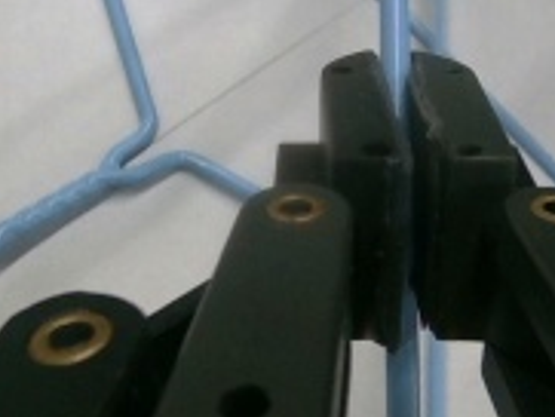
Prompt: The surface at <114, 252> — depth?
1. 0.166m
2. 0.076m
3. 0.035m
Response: 1

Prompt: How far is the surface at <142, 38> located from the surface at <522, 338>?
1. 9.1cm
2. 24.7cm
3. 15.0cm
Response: 3

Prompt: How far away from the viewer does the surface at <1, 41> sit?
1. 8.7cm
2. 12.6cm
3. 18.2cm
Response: 3

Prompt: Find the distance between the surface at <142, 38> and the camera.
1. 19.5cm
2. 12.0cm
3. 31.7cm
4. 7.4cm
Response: 1

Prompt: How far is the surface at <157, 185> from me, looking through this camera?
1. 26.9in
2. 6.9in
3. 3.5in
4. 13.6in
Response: 2

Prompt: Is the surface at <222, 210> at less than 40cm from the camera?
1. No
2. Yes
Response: 2

